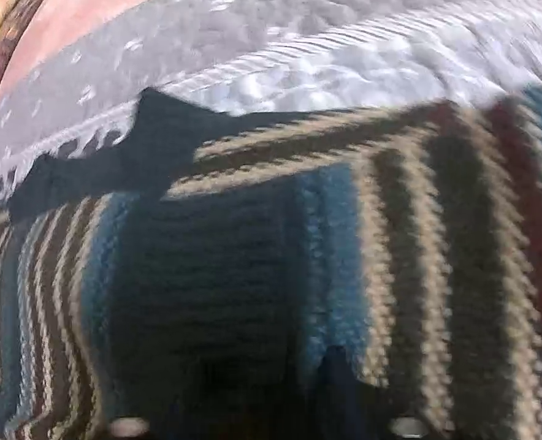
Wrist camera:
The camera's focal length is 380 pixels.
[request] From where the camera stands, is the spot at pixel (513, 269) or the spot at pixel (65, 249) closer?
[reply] The spot at pixel (513, 269).
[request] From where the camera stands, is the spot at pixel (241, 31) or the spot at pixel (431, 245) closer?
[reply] The spot at pixel (431, 245).
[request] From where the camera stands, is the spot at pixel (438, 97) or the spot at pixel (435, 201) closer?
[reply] The spot at pixel (435, 201).
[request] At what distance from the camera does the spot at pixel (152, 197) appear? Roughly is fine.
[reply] About 7 inches.
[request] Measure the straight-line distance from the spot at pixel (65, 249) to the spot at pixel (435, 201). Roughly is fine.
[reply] About 7 inches.
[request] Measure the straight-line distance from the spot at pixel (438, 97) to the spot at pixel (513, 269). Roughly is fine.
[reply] About 4 inches.
